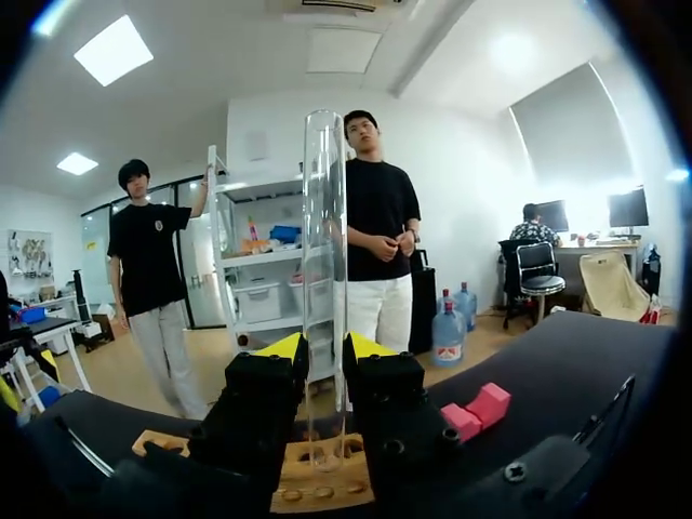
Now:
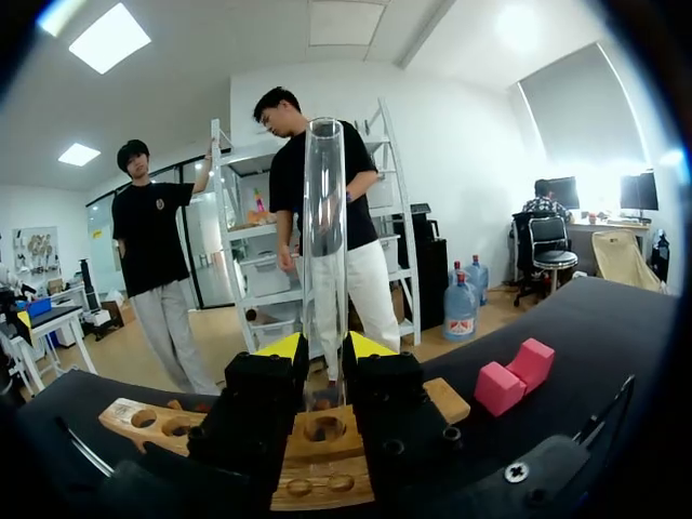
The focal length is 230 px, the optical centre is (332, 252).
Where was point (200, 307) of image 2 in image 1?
[191, 327]
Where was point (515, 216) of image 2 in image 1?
[501, 244]
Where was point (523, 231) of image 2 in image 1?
[511, 258]
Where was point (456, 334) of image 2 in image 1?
[444, 360]
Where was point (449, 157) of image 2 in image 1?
[439, 186]
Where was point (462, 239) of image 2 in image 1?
[452, 265]
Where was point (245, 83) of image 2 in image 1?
[243, 107]
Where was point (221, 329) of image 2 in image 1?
[213, 350]
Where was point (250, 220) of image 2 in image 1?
[243, 248]
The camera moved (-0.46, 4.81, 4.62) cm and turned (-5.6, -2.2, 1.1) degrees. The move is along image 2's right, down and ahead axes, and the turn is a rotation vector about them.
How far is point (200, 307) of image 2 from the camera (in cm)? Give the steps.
Match in image 1: (191, 327)
Lens distortion: too large to triangulate
Depth ~ 301.9 cm
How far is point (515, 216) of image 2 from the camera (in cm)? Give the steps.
Match in image 1: (501, 244)
Lens distortion: too large to triangulate
Depth ~ 144.8 cm
